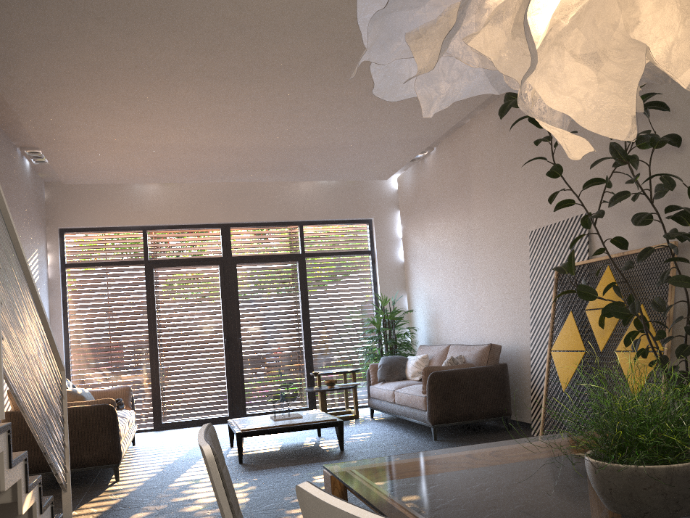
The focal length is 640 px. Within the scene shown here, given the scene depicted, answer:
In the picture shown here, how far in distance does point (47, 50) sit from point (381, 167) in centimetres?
496

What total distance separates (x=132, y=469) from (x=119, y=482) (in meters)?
0.59

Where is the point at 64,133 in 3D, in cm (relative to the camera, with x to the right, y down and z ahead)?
(-290, -129, 673)

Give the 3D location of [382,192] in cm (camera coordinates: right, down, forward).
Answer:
(59, -104, 1015)

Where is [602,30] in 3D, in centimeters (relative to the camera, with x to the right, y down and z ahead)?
(47, -42, 120)

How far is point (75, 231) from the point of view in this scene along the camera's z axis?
9.03 metres

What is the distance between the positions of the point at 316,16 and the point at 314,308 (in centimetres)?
568

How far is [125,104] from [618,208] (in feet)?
14.6

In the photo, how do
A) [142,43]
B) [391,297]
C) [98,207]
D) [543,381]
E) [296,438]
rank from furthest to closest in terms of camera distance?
1. [391,297]
2. [98,207]
3. [296,438]
4. [543,381]
5. [142,43]

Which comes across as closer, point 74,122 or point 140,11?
point 140,11

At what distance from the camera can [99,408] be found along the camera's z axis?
560 cm

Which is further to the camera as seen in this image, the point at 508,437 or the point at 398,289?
the point at 398,289

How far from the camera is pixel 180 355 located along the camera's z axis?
922cm

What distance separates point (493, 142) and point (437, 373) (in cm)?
265

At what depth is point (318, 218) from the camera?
9832mm

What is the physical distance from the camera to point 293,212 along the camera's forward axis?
9.75 m

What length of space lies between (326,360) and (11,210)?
479 centimetres

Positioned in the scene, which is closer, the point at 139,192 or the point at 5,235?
the point at 5,235

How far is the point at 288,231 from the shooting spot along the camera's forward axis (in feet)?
32.4

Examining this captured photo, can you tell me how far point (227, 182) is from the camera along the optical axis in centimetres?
956

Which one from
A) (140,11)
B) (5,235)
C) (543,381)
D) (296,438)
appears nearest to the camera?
(5,235)

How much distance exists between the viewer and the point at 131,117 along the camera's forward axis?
6429 mm

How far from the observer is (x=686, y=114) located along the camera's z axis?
449 centimetres
